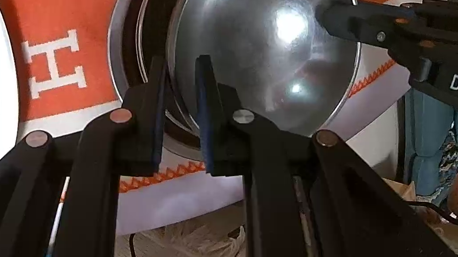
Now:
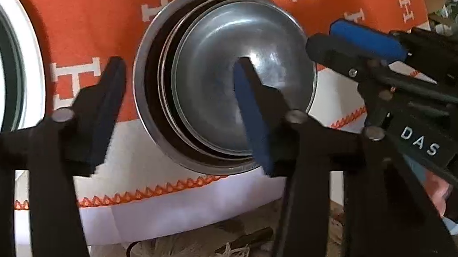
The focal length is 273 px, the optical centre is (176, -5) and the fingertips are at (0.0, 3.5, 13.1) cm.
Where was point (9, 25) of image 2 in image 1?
out of view
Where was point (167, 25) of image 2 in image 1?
out of view
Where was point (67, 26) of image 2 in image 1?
out of view
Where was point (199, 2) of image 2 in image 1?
out of view
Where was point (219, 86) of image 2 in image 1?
[228, 53]
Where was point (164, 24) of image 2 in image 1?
out of view
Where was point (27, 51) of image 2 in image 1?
out of view
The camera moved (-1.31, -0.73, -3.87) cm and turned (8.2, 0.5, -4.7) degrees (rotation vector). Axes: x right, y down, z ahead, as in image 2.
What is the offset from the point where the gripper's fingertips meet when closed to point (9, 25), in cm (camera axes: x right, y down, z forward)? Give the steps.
Match in image 1: out of view, so can't triangulate
Depth ≈ 20.0 cm
Right of the camera ≈ -14.2 cm
Down from the camera ≈ 2.5 cm
From the fingertips = (right, down, depth) - fingertips = (-14.2, 2.5, 20.0) - (0.0, 3.5, 13.1) = (-14.2, -1.0, 6.9) cm
If I closed now, would that point be between the fingertips? no
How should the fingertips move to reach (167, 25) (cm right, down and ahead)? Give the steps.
Match in image 1: out of view, so can't triangulate
Depth ≈ 19.5 cm
Right of the camera = (x - centre x) × depth / focal length = (167 - 176) × 19.5 / 273 = -0.6 cm
Down from the camera = (y - centre y) × depth / focal length = (25 - (-5)) × 19.5 / 273 = 2.1 cm
From the fingertips = (right, down, depth) - fingertips = (-0.6, 2.1, 19.5) - (0.0, 3.5, 13.1) = (-0.6, -1.4, 6.4) cm
If I closed now, would that point be between the fingertips? no
